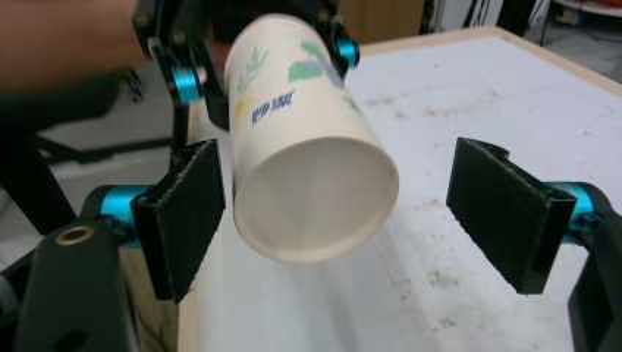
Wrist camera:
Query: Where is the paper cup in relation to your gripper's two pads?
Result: Between them, a bit farther away
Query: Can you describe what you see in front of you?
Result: A paper cup with a printed plant design is tipped so its base faces me, between my two black gripper pads. Another black gripper with blue parts is at the cup's far end, and a person's arm seems to be in the blurry background. Below is a white tabletop with brownish marks and a light wooden edge.
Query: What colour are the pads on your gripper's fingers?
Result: The pads are black.
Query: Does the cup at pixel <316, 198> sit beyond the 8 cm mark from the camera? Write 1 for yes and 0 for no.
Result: 1
